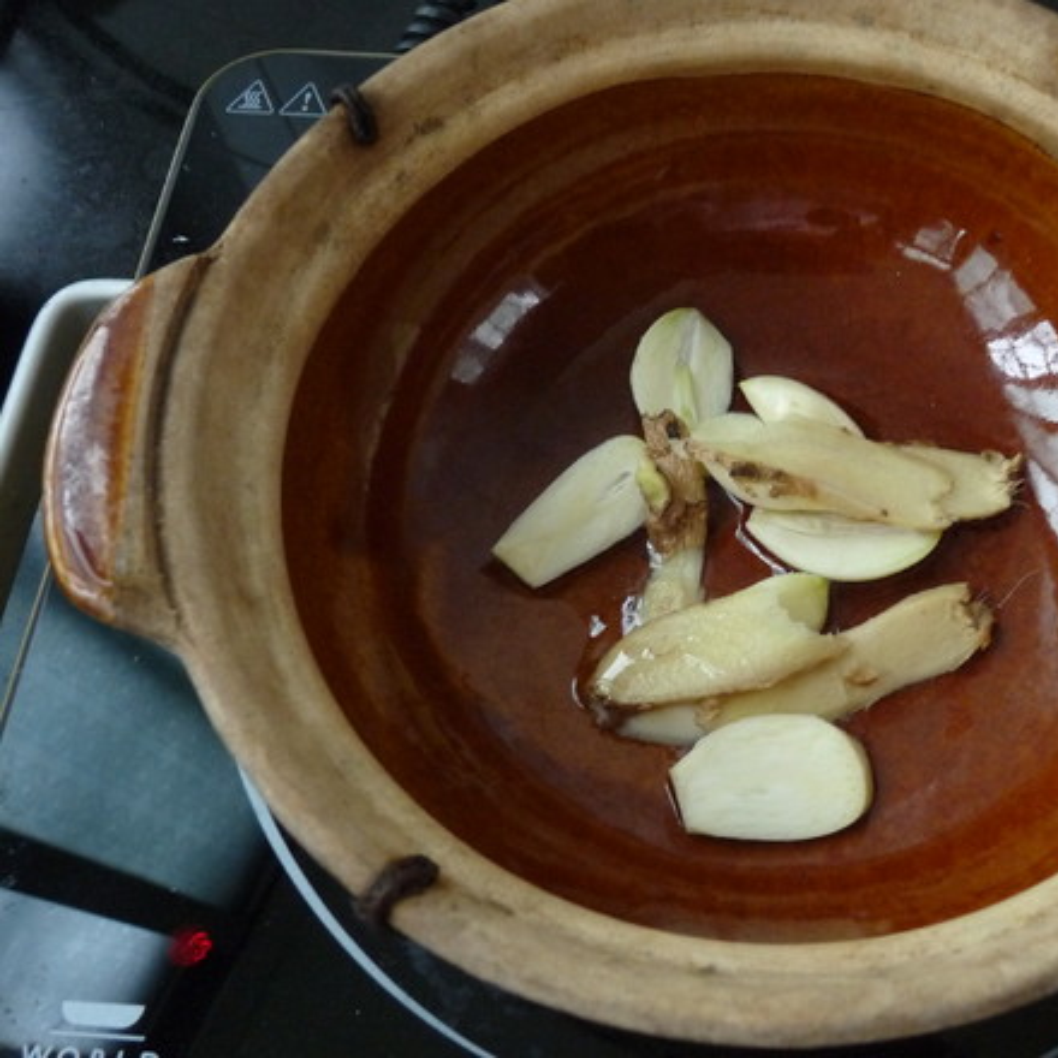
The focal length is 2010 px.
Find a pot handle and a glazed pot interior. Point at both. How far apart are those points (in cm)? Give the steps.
Pot handle: at (116, 458), depth ~ 35.1 cm
Glazed pot interior: at (859, 321), depth ~ 44.6 cm
Offset in the image plane ~ 13.7 cm
Depth offset = 44.6 - 35.1 = 9.5 cm
Straight-line distance = sqrt(offset in the image plane**2 + depth offset**2) = sqrt(13.7**2 + 9.5**2) = 16.7 cm
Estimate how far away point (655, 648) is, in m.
0.407
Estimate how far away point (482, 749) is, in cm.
40.0
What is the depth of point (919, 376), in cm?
44.5
